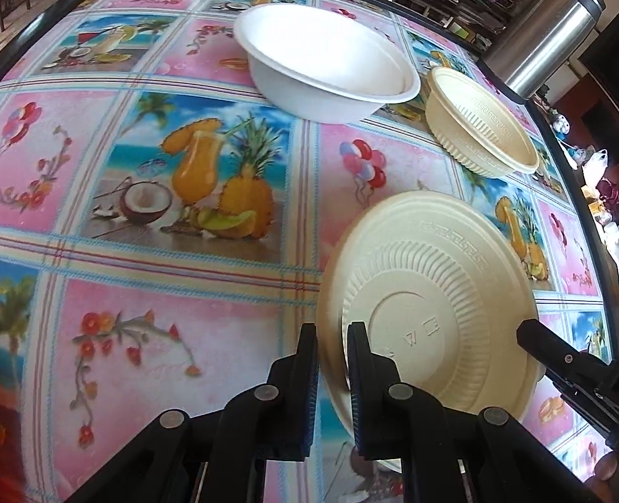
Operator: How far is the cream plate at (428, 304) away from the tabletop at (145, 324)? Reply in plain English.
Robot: approx 16.2 cm
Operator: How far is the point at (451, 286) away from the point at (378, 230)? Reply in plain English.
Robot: approx 7.8 cm
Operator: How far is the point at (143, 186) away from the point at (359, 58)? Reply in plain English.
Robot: approx 21.5 cm
